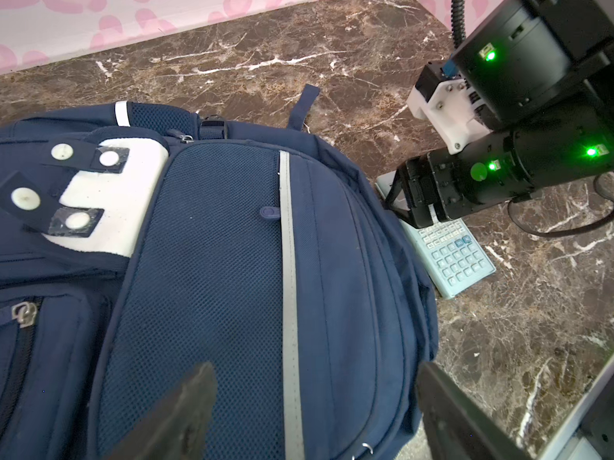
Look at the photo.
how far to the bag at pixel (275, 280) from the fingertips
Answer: 98 mm
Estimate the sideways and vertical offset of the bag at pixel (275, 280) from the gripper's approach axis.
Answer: left by 26 mm; down by 28 mm
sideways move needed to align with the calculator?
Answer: right by 173 mm
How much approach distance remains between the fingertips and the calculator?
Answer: 202 mm
